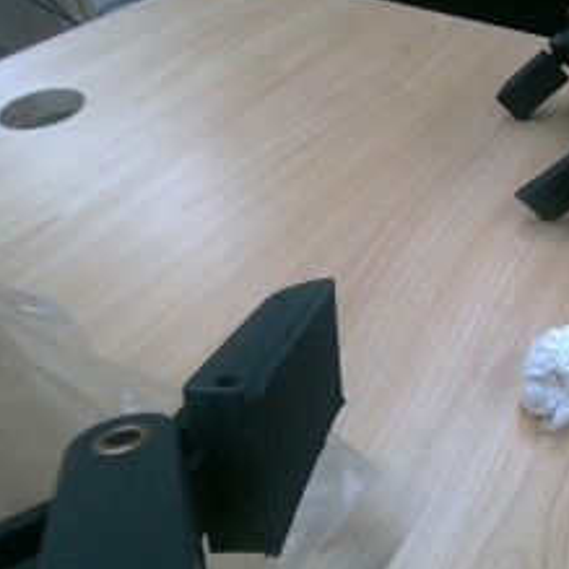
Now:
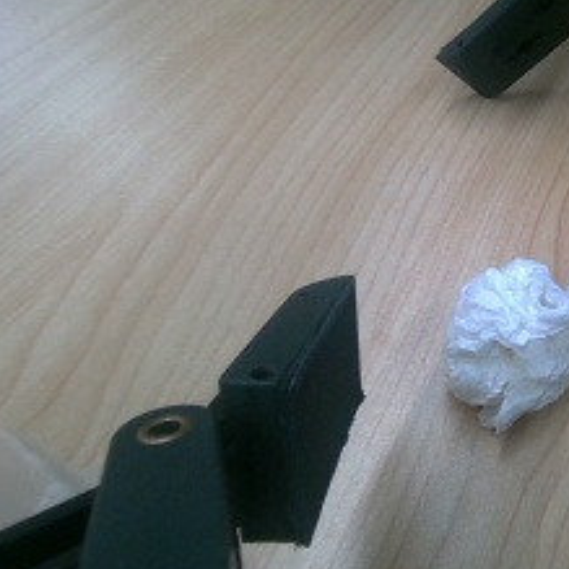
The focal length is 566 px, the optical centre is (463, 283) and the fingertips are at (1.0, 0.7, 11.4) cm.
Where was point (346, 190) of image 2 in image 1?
[452, 278]
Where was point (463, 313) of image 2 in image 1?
[535, 353]
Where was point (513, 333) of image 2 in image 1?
[565, 365]
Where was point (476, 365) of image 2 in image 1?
[542, 385]
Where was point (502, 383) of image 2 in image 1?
[557, 399]
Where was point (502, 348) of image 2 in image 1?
[558, 374]
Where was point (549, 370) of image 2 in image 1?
out of view
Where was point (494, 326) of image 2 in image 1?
[554, 360]
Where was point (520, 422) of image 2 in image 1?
[567, 427]
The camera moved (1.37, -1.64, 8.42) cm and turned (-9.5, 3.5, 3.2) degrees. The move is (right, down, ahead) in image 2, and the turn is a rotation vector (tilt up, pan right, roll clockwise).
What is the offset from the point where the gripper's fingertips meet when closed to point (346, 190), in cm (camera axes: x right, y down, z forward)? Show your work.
Match in image 1: (452, 278)
Lens distortion: small
Corrected for the turn = (452, 278) rotated by (9.5, -3.5, -3.2) degrees = (414, 185)
Parallax in x = 414 - 346 = 68 px
Pixels from centre = 414 - 463 = -49 px
Depth = (focal length * move right - pixels from centre * move ahead) / parallax = (566 * 1.37 - (-49) * 8.42) / 68 = (775.42 - (-412.58)) / 68 = 1188 / 68 = 17.5 cm
Right of the camera = (x - centre x) * depth / focal length = (346 - 463) * 17.5 / 566 = -3.6 cm
Down from the camera = (y - centre y) * depth / focal length = (190 - 283) * 17.5 / 566 = -2.9 cm
Offset = (right, down, depth) - fingertips = (-3.6, -2.9, 17.5) - (1.0, 0.7, 11.4) = (-4.6, -3.6, 6.1) cm
Between the fingers? no
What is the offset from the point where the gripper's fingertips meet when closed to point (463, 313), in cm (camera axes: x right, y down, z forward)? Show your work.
Match in image 1: (535, 353)
Lens distortion: small
Corrected for the turn = (535, 353) rotated by (9.5, -3.5, -3.2) degrees = (501, 256)
Parallax in y = 256 - 313 = -57 px
Pixels from centre = 256 - 283 = -27 px
Depth = (focal length * move down - pixels from centre * move ahead) / parallax = (566 * (-1.64) - (-27) * 8.42) / (-57) = (-928.24 - (-227.34)) / (-57) = -700.9 / (-57) = 12.3 cm
Right of the camera = (x - centre x) * depth / focal length = (463 - 463) * 12.3 / 566 = 0.0 cm
Down from the camera = (y - centre y) * depth / focal length = (313 - 283) * 12.3 / 566 = 0.7 cm
Offset = (right, down, depth) - fingertips = (0.0, 0.7, 12.3) - (1.0, 0.7, 11.4) = (-1.0, 0.0, 0.9) cm
Between the fingers? maybe
